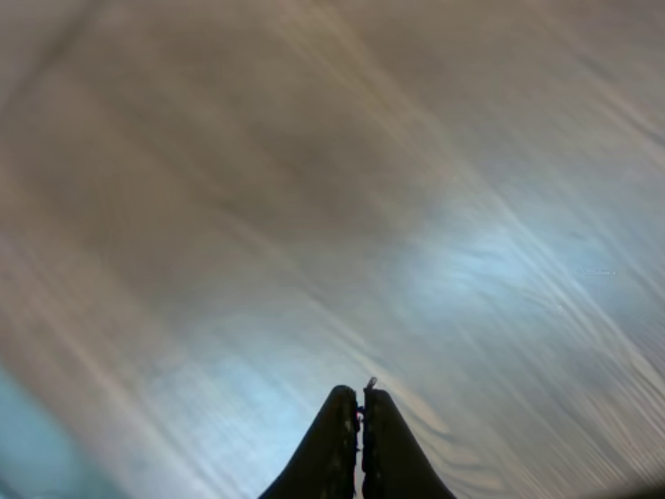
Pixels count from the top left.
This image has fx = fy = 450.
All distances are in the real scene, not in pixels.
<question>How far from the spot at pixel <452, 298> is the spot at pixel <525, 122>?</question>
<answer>Straight line: 5.9 inches.</answer>
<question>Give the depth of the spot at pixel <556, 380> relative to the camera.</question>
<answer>14.2 inches or so.</answer>
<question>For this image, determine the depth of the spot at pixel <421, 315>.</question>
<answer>Roughly 14.6 inches from the viewpoint.</answer>
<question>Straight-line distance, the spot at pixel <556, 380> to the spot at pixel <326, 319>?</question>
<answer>About 7.8 inches apart.</answer>
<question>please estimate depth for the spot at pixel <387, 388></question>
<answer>Approximately 15.0 inches.</answer>
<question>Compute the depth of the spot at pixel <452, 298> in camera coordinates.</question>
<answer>Roughly 14.4 inches from the viewpoint.</answer>
